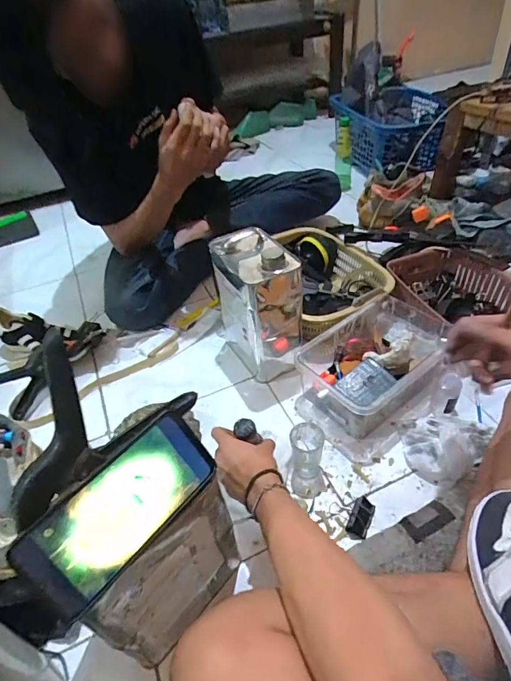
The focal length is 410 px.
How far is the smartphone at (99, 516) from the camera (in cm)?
34.7
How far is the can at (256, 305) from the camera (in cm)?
77.0
